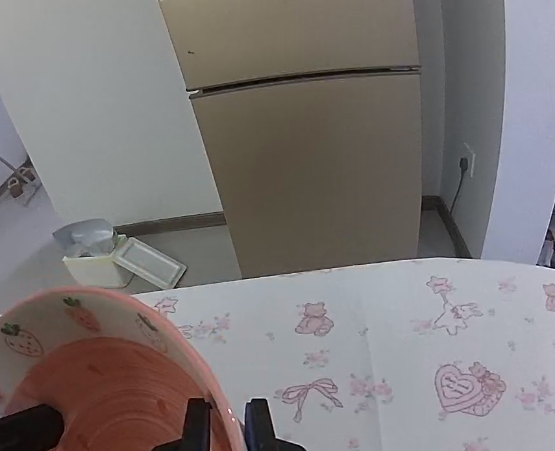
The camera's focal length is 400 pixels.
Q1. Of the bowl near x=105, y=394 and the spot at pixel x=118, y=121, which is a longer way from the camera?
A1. I'd go with the spot at pixel x=118, y=121.

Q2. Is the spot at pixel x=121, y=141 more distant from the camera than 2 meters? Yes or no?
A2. no

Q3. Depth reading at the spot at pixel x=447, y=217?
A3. Its depth is about 1.45 meters.

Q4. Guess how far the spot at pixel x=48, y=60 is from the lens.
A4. Approximately 1.26 meters.

